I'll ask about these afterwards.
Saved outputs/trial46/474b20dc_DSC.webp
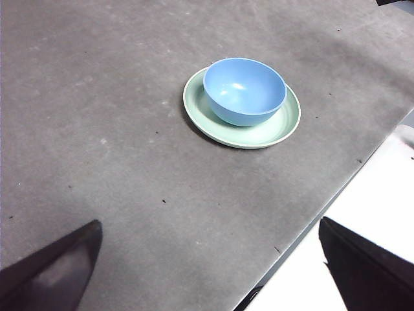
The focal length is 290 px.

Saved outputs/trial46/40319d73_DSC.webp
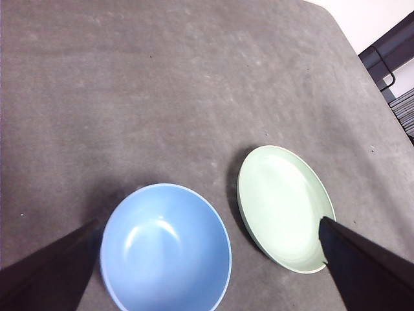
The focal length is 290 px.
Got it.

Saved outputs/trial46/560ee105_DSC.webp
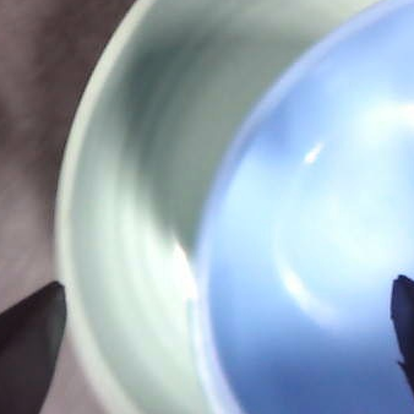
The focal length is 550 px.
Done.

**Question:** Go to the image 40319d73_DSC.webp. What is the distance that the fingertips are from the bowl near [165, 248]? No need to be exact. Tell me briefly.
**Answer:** The straight-line distance between the gripper tips and the bowl near [165, 248] is 9 inches.

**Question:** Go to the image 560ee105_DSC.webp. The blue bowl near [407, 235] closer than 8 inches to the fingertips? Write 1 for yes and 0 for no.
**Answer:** 1

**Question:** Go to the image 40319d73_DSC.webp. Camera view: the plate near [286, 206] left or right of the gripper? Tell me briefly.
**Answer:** In the photo, the plate near [286, 206] is found to the right of the gripper.

